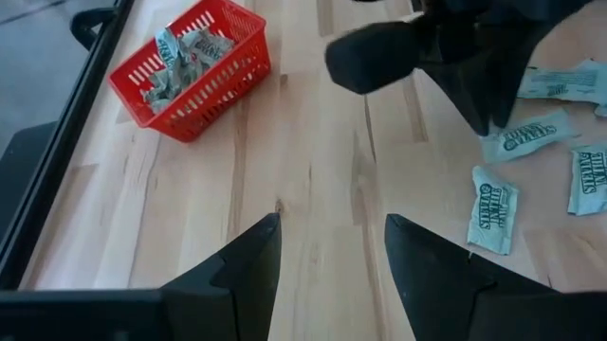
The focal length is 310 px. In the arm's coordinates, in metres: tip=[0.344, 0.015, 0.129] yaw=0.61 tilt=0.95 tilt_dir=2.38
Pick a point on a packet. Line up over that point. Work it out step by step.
Packet: at (491, 222)
Spot straight below the gripper: (371, 295)
Error right in the image ≈ 0.084 m
Error up in the image ≈ 0.039 m
Image right, in the arm's axes = (cos(yaw), sin(yaw)) = (cos(0.61), sin(0.61)) = (0.820, 0.573)
Image up, in the arm's axes = (-sin(yaw), cos(yaw)) = (-0.573, 0.820)
Move = error right · image right + error up · image up = 0.084 · (0.820, 0.573) + 0.039 · (-0.573, 0.820) = (0.047, 0.080) m
Target = tip + move = (0.344, 0.015) + (0.047, 0.080) = (0.391, 0.095) m
Distance to move = √(0.047² + 0.080²) = 0.093 m
Lined up before the move (within 0.02 m)? 0.093 ≥ 0.02, so no
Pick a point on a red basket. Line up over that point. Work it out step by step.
Red basket: at (234, 75)
Spot straight below the gripper: (371, 295)
Error right in the image ≈ -0.104 m
Error up in the image ≈ 0.202 m
Image right, in the arm's axes = (cos(yaw), sin(yaw)) = (cos(0.61), sin(0.61)) = (0.820, 0.573)
Image up, in the arm's axes = (-sin(yaw), cos(yaw)) = (-0.573, 0.820)
Move = error right · image right + error up · image up = -0.104 · (0.820, 0.573) + 0.202 · (-0.573, 0.820) = (-0.201, 0.106) m
Target = tip + move = (0.344, 0.015) + (-0.201, 0.106) = (0.143, 0.121) m
Distance to move = √((-0.201)² + 0.106²) = 0.227 m
Lined up before the move (within 0.02 m)? 0.227 ≥ 0.02, so no
